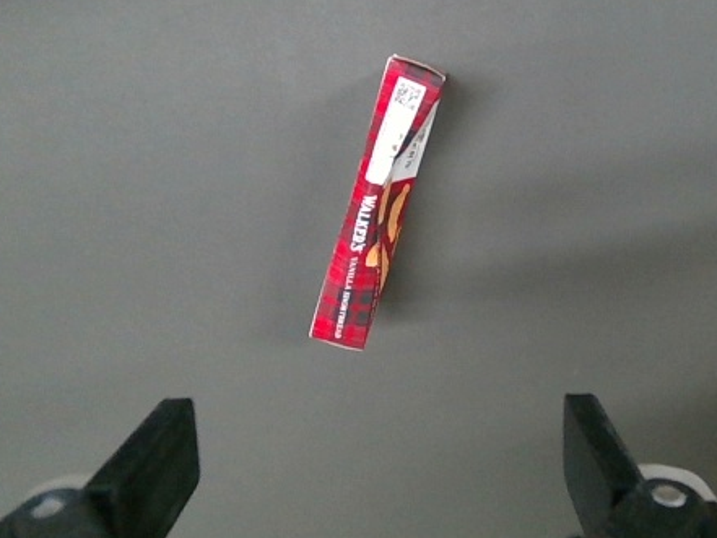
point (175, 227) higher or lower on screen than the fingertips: higher
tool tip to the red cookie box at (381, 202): 0.284 m
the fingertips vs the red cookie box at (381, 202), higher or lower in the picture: lower
